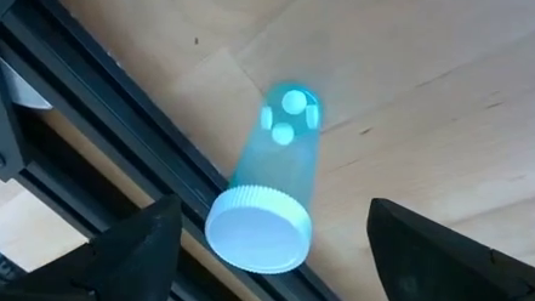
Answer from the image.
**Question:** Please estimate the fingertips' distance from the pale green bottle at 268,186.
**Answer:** approx. 18 mm

